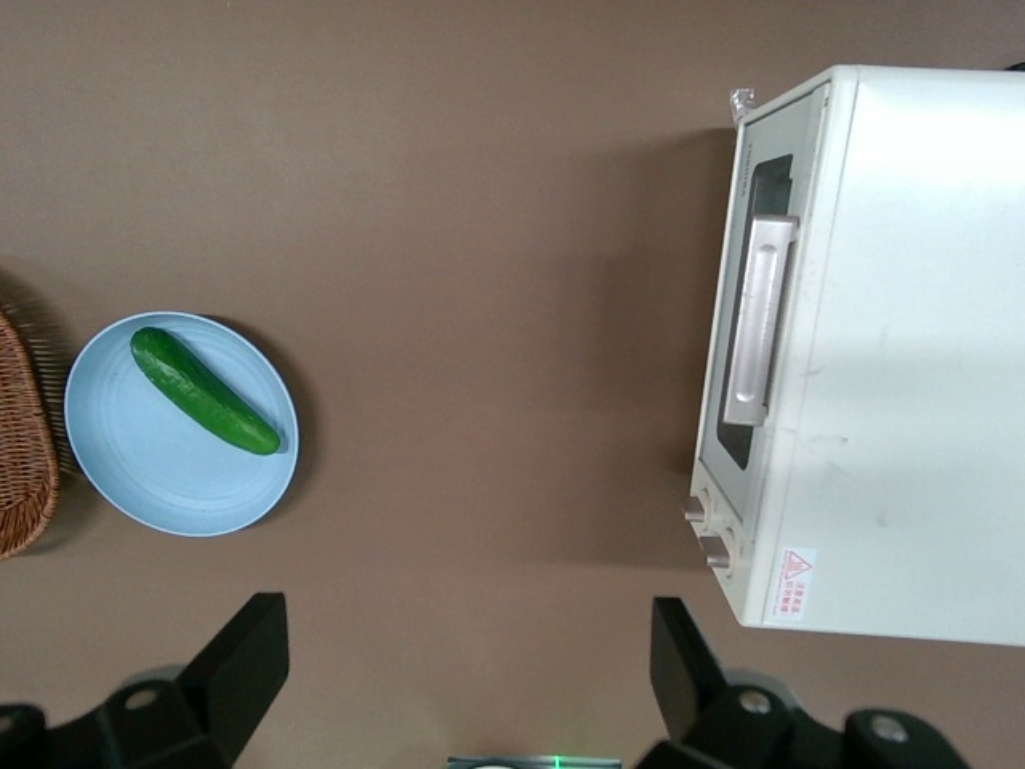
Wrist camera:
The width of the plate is 224 millimeters.
